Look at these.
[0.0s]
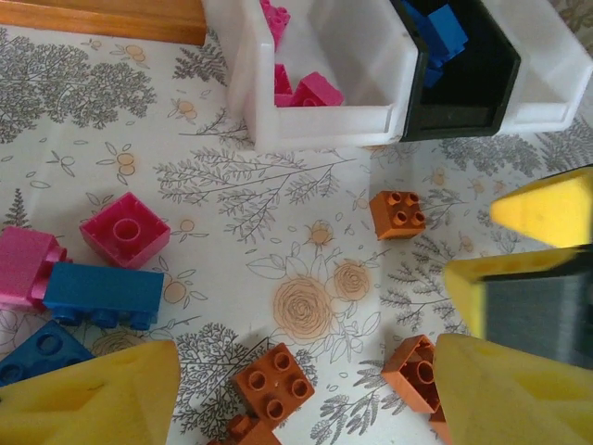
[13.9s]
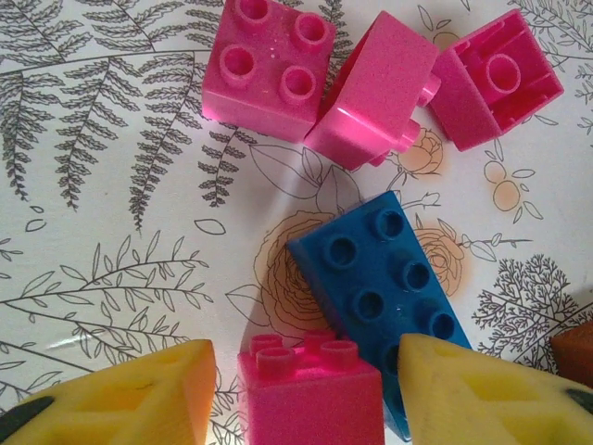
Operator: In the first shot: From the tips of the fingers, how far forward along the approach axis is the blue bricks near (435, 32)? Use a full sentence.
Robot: The forward distance from the fingertips along the gripper's axis to the blue bricks near (435, 32) is 29.4 cm.
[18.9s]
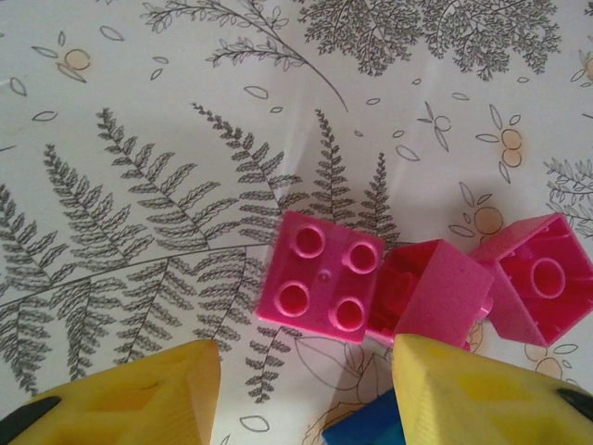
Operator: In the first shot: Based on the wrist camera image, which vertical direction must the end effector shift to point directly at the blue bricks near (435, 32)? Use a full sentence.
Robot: For the jaws to point directly at the blue bricks near (435, 32), the camera frame direction is up.
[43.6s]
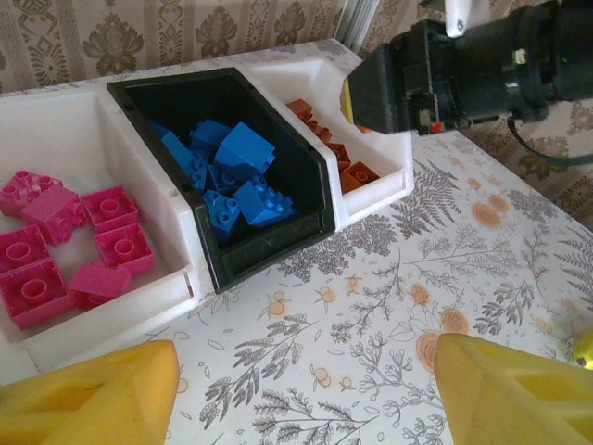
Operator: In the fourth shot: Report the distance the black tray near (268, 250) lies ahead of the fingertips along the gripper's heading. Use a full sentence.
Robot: The black tray near (268, 250) lies ahead of the gripper tips, along the gripper axis, by 17.3 cm.
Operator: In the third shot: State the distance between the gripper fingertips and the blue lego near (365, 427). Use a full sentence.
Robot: The separation between the fingertips and the blue lego near (365, 427) measures 3.7 cm.
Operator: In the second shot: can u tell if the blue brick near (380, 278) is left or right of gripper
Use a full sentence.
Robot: To line up with the blue brick near (380, 278), the gripper must shift right.
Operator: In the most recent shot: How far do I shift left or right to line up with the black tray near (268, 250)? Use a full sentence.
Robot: Measured sideways from the fingers, the position of the black tray near (268, 250) is 2.6 cm left.
